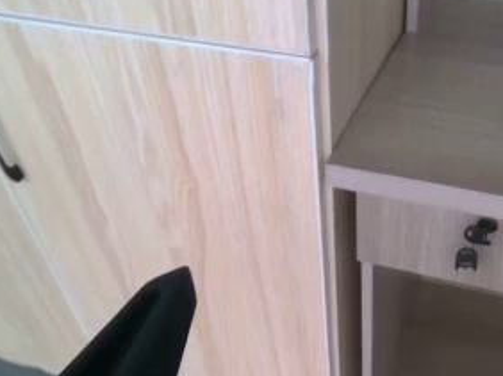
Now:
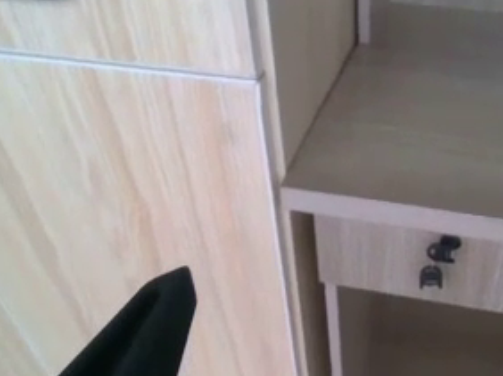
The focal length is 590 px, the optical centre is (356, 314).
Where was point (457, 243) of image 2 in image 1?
[494, 226]
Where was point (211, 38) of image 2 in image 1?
[270, 15]
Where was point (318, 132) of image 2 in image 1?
[364, 114]
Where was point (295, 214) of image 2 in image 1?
[337, 191]
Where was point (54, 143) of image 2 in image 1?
[113, 114]
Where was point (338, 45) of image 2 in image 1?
[386, 32]
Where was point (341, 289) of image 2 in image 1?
[377, 268]
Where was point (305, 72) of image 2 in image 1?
[356, 54]
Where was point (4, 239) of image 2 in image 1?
[58, 207]
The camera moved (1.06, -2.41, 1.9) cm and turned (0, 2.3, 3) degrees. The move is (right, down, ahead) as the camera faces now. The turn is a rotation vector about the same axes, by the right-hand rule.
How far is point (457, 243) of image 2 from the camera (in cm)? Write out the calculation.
In image 1: (494, 226)
Lens distortion: small
With the camera's turn undone = (494, 226) rotated by (0, -2.3, -3) degrees = (465, 220)
Parallax in y = 220 − 243 = -23 px
Pixels from centre = 220 − 314 = -94 px
Depth = (focal length × move down − pixels from centre × move ahead) / parallax = (590 × (-2.41) − (-94) × 1.9) / (-23) = (-1421.9 − (-178.6)) / (-23) = -1243.3 / (-23) = 54.1 cm
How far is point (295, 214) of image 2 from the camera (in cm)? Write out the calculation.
In image 1: (337, 191)
Lens distortion: small
With the camera's turn undone = (337, 191) rotated by (0, -2.3, -3) degrees = (307, 193)
Parallax in y = 193 − 214 = -21 px
Pixels from centre = 193 − 314 = -121 px
Depth = (focal length × move down − pixels from centre × move ahead) / parallax = (590 × (-2.41) − (-121) × 1.9) / (-21) = (-1421.9 − (-229.9)) / (-21) = -1192 / (-21) = 56.8 cm
